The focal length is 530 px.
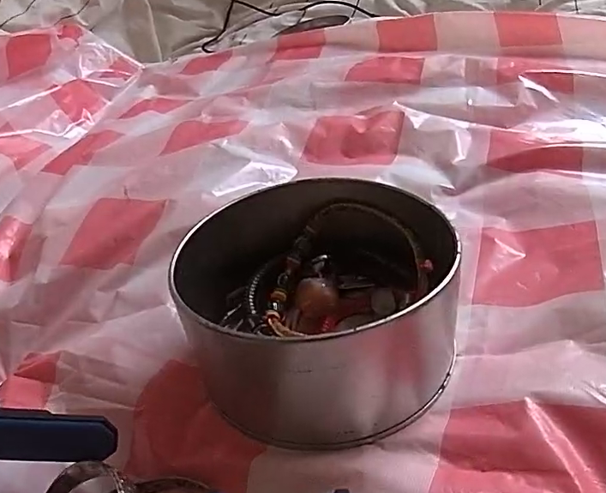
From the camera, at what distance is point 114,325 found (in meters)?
0.23

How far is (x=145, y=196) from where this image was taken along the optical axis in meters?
0.30

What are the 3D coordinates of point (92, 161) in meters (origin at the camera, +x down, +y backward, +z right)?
(-0.071, -0.378, -0.157)

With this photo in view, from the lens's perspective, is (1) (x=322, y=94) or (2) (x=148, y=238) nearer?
(2) (x=148, y=238)

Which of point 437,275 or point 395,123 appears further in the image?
point 395,123

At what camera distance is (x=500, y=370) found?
0.17 metres

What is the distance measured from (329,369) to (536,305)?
0.324 feet

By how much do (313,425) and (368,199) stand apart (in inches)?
3.80

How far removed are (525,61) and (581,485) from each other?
0.35m

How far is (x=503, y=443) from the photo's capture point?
0.14 m

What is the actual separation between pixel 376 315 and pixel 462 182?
11.5cm

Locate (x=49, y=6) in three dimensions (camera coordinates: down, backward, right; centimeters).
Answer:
(-32.4, -56.6, -30.4)

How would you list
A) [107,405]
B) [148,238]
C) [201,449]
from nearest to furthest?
[201,449] → [107,405] → [148,238]

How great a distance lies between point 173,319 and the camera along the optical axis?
0.22 meters

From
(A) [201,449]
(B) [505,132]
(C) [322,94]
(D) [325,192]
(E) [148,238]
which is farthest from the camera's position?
(C) [322,94]

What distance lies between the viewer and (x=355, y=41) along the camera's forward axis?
1.620ft

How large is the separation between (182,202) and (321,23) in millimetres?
400

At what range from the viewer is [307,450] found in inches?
6.30

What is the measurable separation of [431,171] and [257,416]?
18.6cm

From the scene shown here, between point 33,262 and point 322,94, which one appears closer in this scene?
point 33,262

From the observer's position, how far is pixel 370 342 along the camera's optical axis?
5.58 inches

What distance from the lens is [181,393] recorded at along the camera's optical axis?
0.19 meters

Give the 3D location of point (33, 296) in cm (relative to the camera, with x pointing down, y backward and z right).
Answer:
(2.2, -27.1, -15.2)
